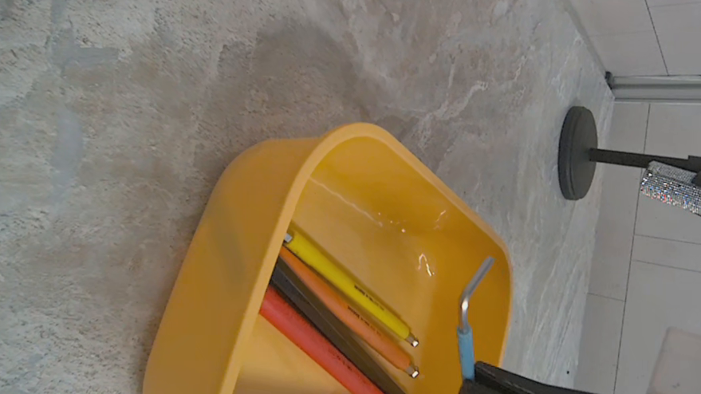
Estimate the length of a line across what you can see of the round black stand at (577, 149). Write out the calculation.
Actual size ≈ 10.8 cm
Edge pixels: (575, 199), (579, 106)
Size in the image = √((579 - 575)² + (199 - 106)²) = 93 px
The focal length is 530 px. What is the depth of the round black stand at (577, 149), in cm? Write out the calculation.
Distance from the camera = focal length · actual size / size in the image = 530 · 10.8 / 93 = 61.5 cm
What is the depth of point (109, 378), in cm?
21.2
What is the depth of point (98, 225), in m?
0.205
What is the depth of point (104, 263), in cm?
20.7
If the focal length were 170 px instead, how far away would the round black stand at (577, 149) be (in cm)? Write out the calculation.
Distance from the camera = focal length · actual size / size in the image = 170 · 10.8 / 93 = 19.7 cm
